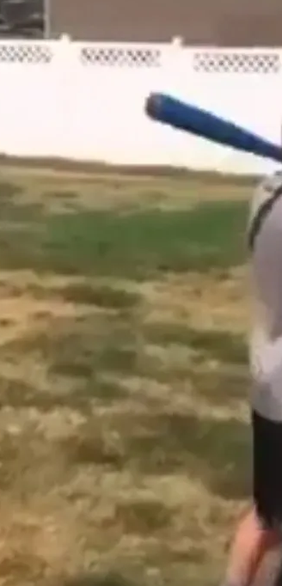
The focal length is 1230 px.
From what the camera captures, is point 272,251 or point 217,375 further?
point 217,375

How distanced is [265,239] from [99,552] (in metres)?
1.55

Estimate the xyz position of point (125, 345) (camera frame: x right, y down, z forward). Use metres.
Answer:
(-0.08, 0.26, 6.05)

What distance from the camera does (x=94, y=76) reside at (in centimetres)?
1185

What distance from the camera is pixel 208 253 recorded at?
786cm

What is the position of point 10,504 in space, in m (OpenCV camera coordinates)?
(-0.45, 0.73, 4.24)

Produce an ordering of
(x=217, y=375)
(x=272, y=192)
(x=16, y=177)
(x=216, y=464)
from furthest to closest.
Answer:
1. (x=16, y=177)
2. (x=217, y=375)
3. (x=216, y=464)
4. (x=272, y=192)

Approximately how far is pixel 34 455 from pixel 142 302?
2.26 m

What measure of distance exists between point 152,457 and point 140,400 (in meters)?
0.65

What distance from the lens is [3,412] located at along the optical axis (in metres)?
5.10

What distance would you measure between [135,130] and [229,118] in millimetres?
946

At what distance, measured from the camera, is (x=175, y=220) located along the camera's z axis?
29.3 feet

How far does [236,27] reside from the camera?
49.2ft

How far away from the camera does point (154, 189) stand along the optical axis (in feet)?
33.5

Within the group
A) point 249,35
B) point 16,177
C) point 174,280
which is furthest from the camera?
point 249,35

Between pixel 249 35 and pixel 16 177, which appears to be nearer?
pixel 16 177

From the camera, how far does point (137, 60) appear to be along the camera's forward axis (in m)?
11.9

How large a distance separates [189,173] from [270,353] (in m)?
8.46

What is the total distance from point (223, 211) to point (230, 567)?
625cm

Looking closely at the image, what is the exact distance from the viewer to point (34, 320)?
21.3 ft

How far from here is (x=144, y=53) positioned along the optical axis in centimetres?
1183

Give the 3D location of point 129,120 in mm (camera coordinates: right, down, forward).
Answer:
(-110, -1640, 11696)
